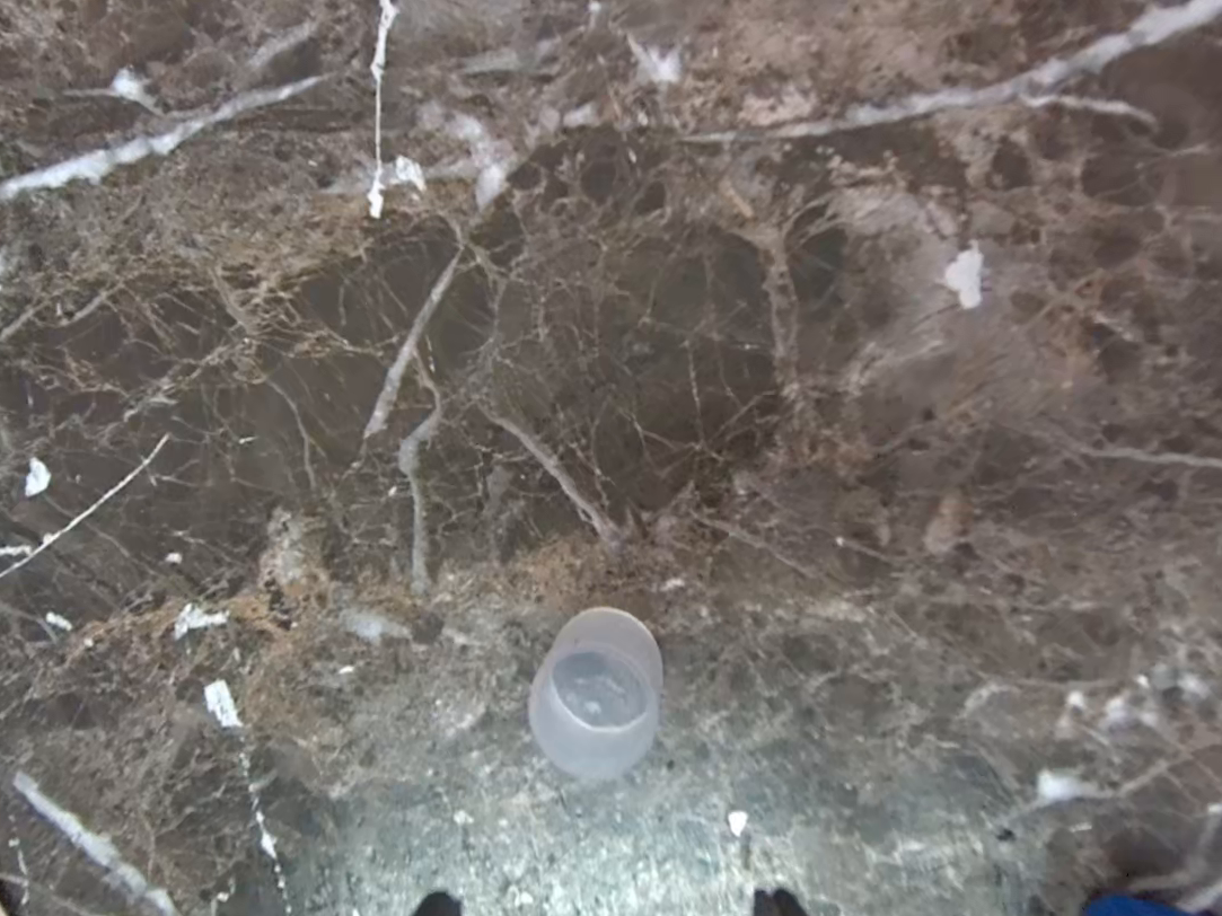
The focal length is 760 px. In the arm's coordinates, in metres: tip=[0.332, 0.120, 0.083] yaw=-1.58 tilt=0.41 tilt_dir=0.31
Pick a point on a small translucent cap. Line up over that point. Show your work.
Small translucent cap: pixel (598, 707)
Going straight down, the gripper lands at: (631, 690)
Gap right in the picture ≈ -0.006 m
Gap up in the picture ≈ -0.002 m
Picture right, in the arm's axes = (cos(yaw), sin(yaw)) = (cos(-1.58), sin(-1.58)) = (-0.009, -1.000)
Picture up, in the arm's axes = (-sin(yaw), cos(yaw)) = (1.000, -0.009)
Move = gap right × picture right + gap up × picture up = -0.006 × (-0.009, -1.000) + (-0.002) × (1.000, -0.009) = (-0.002, 0.006) m
New position = tip + move = (0.332, 0.120) + (-0.002, 0.006) = (0.330, 0.126) m
Distance to move = √((-0.002)² + 0.006²) = 0.006 m
Lined up to begin with (within 0.02 m)? 0.006 < 0.02, so yes
